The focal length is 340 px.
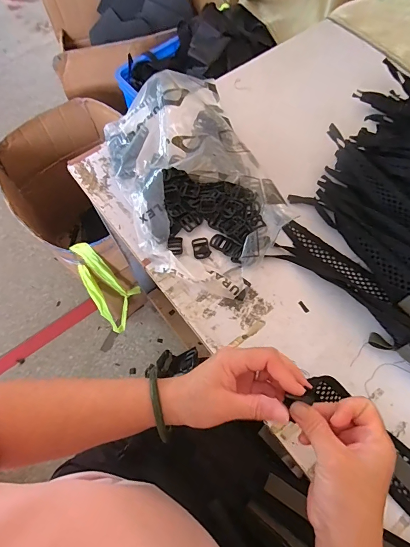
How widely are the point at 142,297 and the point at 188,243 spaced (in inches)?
29.96

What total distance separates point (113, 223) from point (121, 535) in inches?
16.97

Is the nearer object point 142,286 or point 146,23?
point 142,286

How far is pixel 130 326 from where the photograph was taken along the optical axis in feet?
4.108

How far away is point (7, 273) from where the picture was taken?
1359 millimetres

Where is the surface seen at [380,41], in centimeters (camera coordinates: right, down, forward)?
(38.0, -50.3, 72.9)

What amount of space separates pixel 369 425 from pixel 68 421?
0.273m

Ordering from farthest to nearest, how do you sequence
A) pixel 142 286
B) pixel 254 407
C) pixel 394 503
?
pixel 142 286, pixel 394 503, pixel 254 407

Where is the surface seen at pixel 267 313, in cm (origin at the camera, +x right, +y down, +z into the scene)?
(9.3, 5.9, 49.7)

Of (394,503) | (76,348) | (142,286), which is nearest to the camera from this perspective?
(394,503)

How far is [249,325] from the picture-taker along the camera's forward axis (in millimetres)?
490

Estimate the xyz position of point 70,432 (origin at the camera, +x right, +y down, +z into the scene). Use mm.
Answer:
(-128, 151, 320)

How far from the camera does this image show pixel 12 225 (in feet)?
4.734

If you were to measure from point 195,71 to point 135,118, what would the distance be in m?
0.475

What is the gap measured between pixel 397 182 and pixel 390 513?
433mm

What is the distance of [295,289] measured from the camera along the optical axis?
509mm

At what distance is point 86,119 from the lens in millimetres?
1105

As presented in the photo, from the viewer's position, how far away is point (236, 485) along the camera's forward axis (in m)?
0.427

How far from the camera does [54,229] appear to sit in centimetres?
133.3

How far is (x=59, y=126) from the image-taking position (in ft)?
3.519

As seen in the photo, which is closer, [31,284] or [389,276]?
[389,276]

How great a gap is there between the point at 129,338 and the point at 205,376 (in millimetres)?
982

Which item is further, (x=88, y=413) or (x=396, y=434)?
(x=396, y=434)
